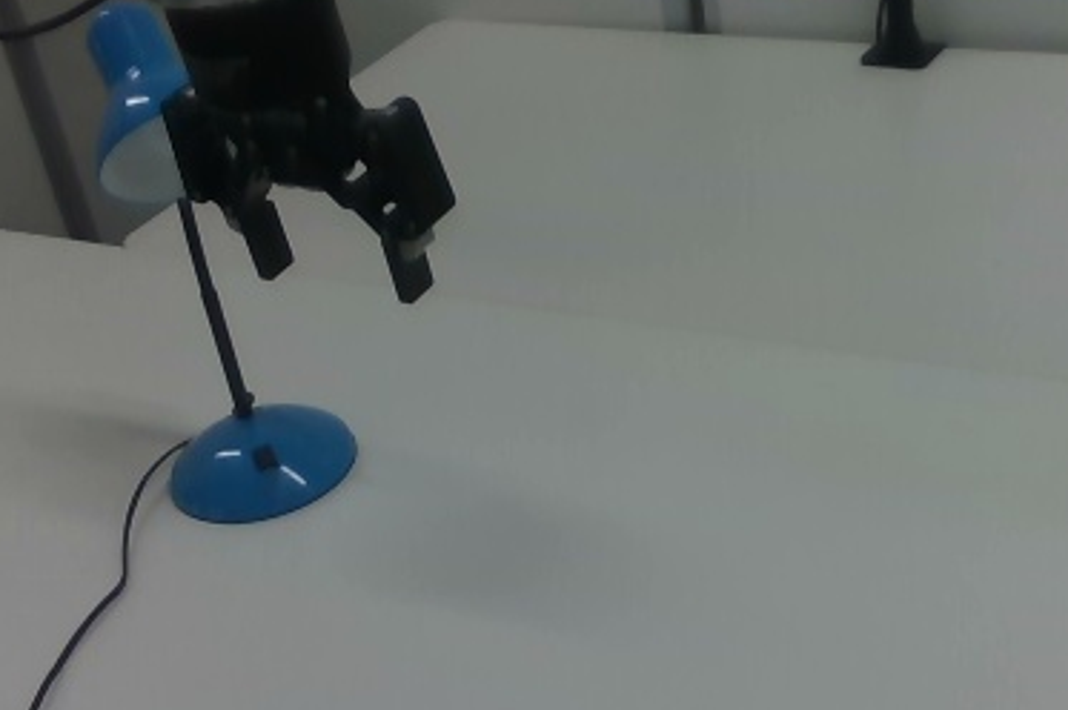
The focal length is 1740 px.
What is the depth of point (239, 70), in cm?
78.0
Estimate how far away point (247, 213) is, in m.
0.883
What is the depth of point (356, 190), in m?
0.823
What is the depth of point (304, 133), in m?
0.819
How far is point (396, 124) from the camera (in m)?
0.798
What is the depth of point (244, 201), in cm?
87.1
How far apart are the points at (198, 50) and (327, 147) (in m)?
0.073
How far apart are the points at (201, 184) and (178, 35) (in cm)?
11.0
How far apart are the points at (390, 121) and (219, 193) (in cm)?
13.7
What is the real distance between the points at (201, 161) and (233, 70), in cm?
10.2
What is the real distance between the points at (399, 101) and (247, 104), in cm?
6.8
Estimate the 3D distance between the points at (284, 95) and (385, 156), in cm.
5.2
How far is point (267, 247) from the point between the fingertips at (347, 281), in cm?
4.8
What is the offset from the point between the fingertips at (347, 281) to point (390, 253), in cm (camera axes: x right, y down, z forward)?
2.9, -1.0, -4.7
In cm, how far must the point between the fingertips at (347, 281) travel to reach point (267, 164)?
7.6
